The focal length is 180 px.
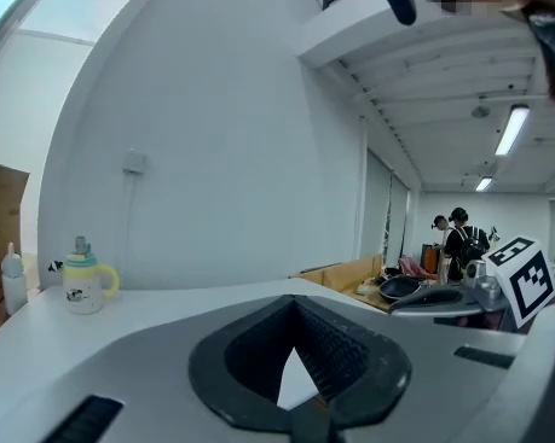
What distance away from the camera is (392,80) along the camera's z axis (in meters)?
1.402

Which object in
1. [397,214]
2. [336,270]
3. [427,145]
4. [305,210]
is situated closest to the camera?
[305,210]

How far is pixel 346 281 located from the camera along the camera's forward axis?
1706 millimetres

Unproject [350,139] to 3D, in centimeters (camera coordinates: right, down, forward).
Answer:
(76.9, -87.4, 173.7)

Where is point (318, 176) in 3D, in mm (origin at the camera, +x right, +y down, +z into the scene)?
(330, -360, 1411)

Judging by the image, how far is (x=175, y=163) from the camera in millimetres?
745

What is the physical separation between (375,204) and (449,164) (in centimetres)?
217.9

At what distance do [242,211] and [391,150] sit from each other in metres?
2.980

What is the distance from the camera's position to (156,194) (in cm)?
70.9

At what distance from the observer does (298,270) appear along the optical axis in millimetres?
1325

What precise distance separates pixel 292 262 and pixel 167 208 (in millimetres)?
867

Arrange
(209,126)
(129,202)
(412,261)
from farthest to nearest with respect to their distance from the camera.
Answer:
(412,261) > (209,126) > (129,202)

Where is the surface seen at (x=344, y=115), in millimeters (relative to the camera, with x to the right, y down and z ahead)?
(685, -1107, 1642)

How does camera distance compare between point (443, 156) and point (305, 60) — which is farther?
point (443, 156)

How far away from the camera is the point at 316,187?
140.2 cm

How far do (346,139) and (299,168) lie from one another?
0.842 metres

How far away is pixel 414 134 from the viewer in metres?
2.304

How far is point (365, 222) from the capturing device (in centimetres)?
265.0

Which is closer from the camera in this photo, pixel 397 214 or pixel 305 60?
pixel 305 60

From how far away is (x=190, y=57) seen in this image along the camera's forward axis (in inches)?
26.88

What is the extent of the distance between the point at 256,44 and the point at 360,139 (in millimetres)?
1554

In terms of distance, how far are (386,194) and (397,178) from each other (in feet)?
2.862

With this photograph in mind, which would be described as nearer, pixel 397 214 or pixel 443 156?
pixel 443 156
